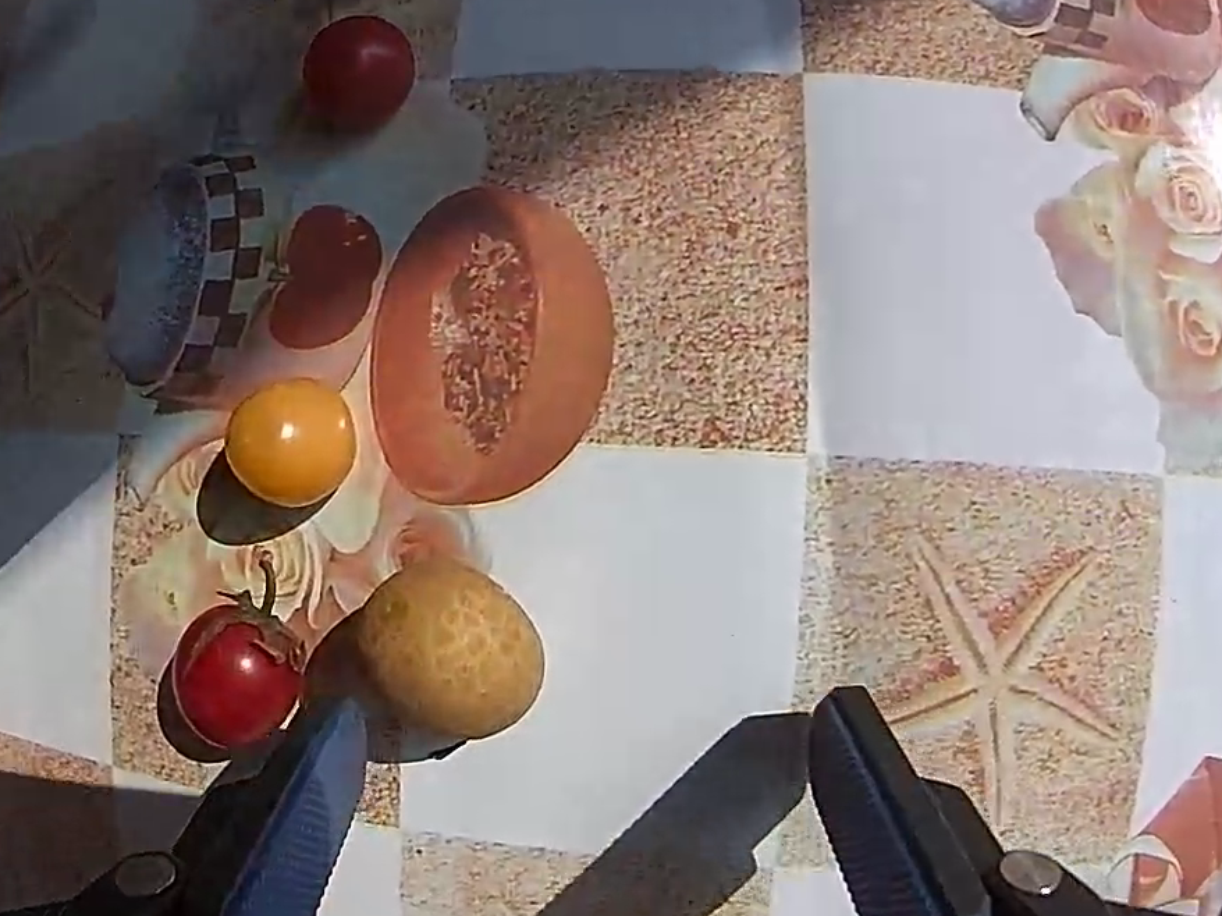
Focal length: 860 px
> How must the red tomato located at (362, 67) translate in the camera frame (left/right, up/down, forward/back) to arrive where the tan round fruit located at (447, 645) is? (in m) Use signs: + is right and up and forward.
(0.019, -0.093, -0.016)
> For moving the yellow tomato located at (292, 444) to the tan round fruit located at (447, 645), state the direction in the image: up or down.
down
